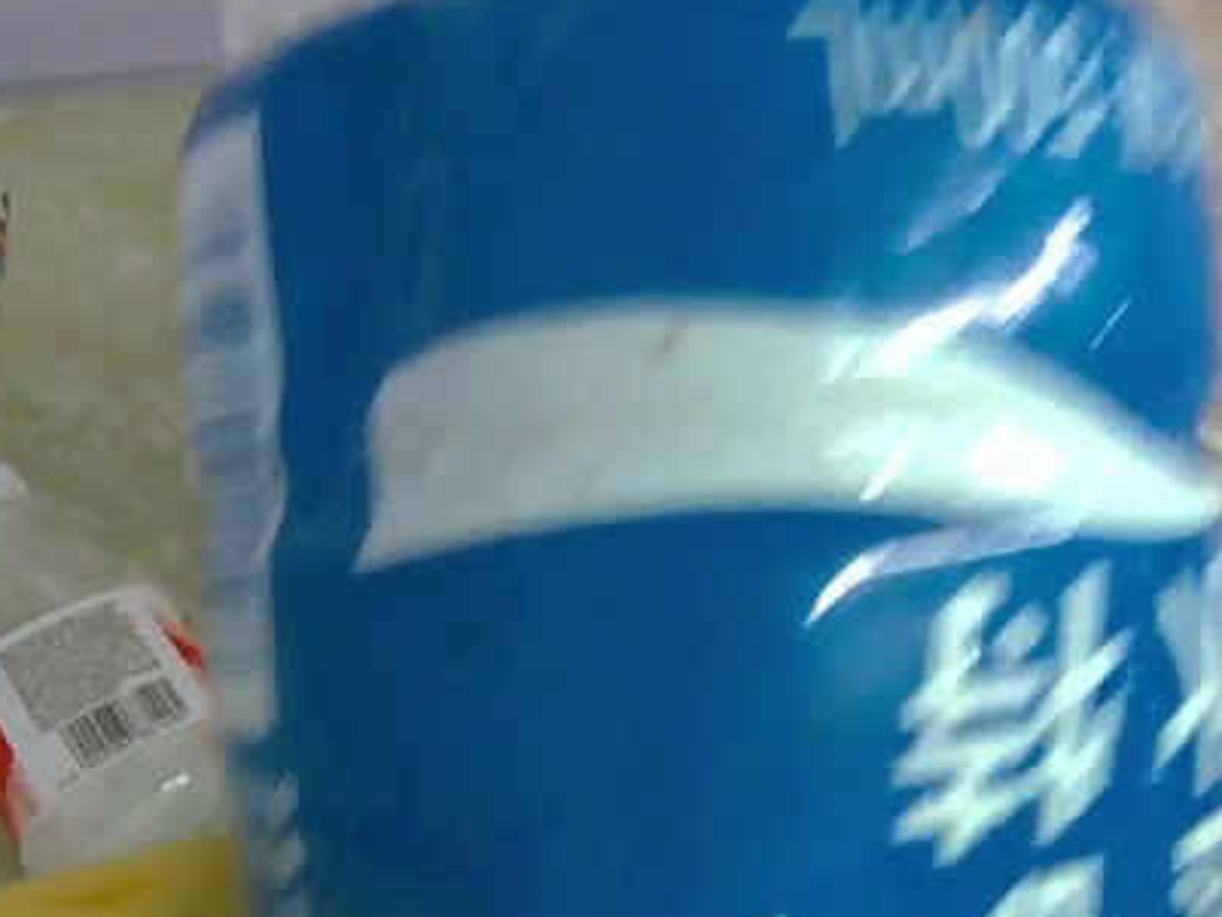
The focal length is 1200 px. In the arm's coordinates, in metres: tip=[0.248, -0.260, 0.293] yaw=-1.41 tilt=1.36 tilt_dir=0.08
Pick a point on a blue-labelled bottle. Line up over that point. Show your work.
Blue-labelled bottle: at (714, 574)
Where the gripper would land: (726, 824)
Gap right in the image ≈ -0.014 m
Gap up in the image ≈ -0.011 m, after correcting for the viewing angle (in raw pixels, the point is above the landing spot)
Image right, in the arm's axes = (cos(yaw), sin(yaw)) = (cos(-1.41), sin(-1.41)) = (0.160, -0.987)
Image up, in the arm's axes = (-sin(yaw), cos(yaw)) = (0.987, 0.160)
Move = gap right · image right + gap up · image up = -0.014 · (0.160, -0.987) + (-0.011) · (0.987, 0.160) = (-0.013, 0.012) m
Goal = tip + move = (0.248, -0.260) + (-0.013, 0.012) = (0.235, -0.248) m
Distance to move = √((-0.013)² + 0.012²) = 0.018 m
Lined up before moving (within 0.02 m)? 0.018 < 0.02, so yes
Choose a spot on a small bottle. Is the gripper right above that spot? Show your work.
Small bottle: at (59, 696)
Where the gripper would land: (726, 824)
Gap right in the image ≈ -0.104 m
Gap up in the image ≈ 0.130 m
Image right, in the arm's axes = (cos(yaw), sin(yaw)) = (cos(-1.41), sin(-1.41)) = (0.160, -0.987)
Image up, in the arm's axes = (-sin(yaw), cos(yaw)) = (0.987, 0.160)
Move = gap right · image right + gap up · image up = -0.104 · (0.160, -0.987) + 0.130 · (0.987, 0.160) = (0.112, 0.123) m
Goal = tip + move = (0.248, -0.260) + (0.112, 0.123) = (0.360, -0.137) m
Distance to move = √(0.112² + 0.123²) = 0.166 m
Lined up (within 0.02 m)? 0.166 ≥ 0.02, so no
